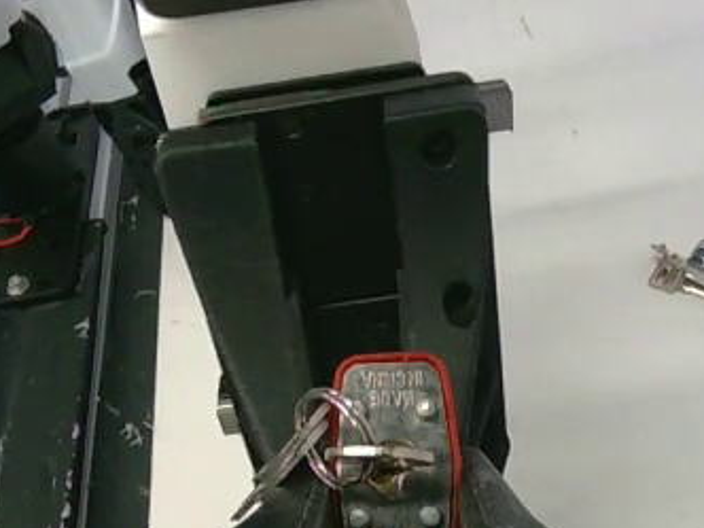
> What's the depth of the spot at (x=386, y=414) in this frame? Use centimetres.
About 12.1cm
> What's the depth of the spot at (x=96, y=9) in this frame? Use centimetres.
About 44.8cm
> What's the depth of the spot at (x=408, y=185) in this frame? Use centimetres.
About 17.2cm
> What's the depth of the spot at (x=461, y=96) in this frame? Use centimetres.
About 17.1cm
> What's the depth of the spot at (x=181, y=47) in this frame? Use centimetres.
About 18.3cm
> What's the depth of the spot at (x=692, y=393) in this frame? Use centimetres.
About 42.0cm
